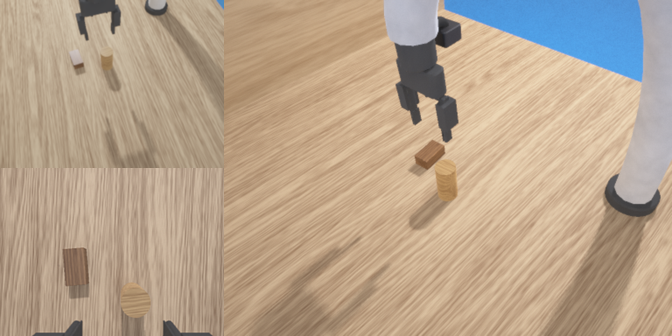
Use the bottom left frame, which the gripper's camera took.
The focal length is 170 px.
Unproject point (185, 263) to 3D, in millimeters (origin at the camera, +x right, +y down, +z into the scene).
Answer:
(130, 20, 281)

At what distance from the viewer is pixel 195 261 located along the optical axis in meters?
0.28

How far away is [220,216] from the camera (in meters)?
0.29

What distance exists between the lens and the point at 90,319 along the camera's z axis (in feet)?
0.92

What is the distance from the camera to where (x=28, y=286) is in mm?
291

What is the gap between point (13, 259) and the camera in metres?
0.30

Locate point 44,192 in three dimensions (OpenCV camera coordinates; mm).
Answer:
(-116, -101, 305)

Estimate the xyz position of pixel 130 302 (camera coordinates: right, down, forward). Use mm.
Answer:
(24, 65, 206)

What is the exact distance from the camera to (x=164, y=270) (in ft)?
0.92

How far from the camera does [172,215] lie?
0.29 m

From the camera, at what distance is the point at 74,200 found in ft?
0.99

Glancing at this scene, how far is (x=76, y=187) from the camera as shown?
30.3 cm
